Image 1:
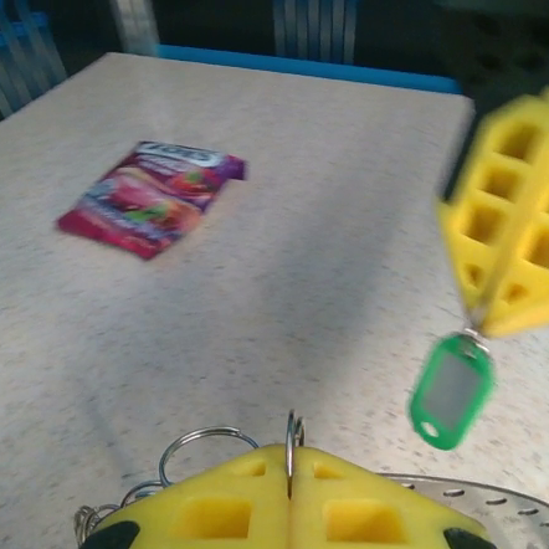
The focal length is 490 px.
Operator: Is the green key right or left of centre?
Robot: right
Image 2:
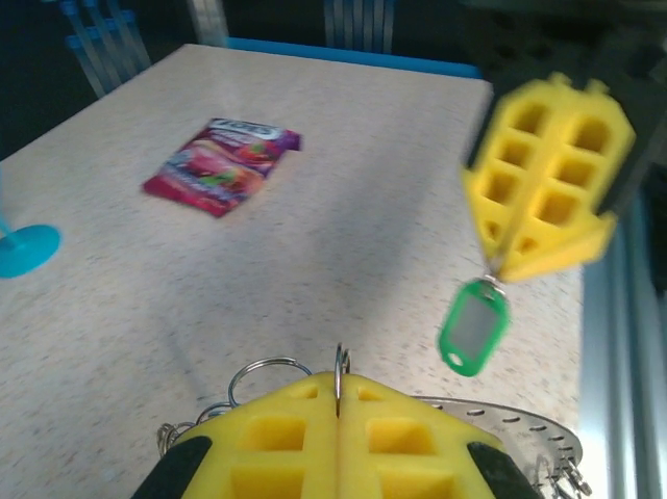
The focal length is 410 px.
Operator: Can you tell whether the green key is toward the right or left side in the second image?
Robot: right
